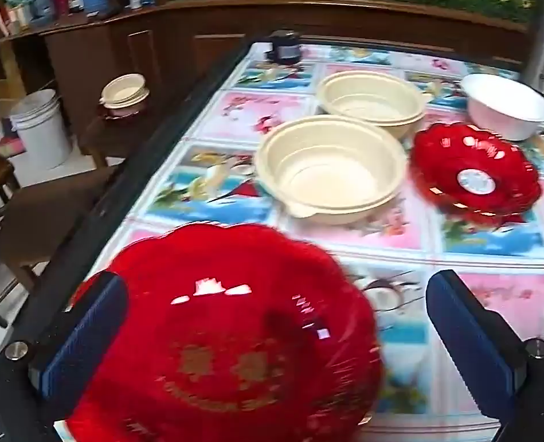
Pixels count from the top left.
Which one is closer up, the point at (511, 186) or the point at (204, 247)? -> The point at (204, 247).
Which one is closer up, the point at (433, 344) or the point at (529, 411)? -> The point at (529, 411).
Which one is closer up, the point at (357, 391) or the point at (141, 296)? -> The point at (357, 391).
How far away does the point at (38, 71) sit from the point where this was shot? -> 162 centimeters.
